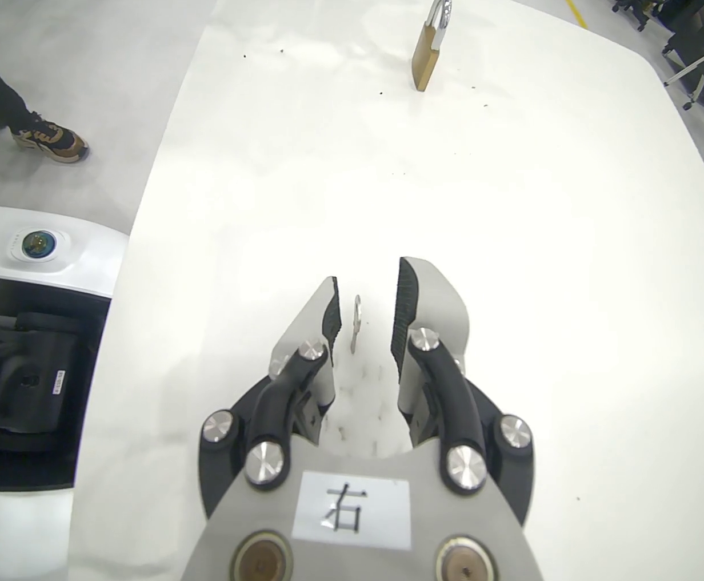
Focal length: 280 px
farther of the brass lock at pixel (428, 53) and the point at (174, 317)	the brass lock at pixel (428, 53)
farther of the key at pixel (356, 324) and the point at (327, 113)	the point at (327, 113)
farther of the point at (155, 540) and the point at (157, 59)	the point at (157, 59)
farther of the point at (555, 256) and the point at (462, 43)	the point at (462, 43)
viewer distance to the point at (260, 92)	201 millimetres
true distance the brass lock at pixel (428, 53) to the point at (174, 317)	271 millimetres
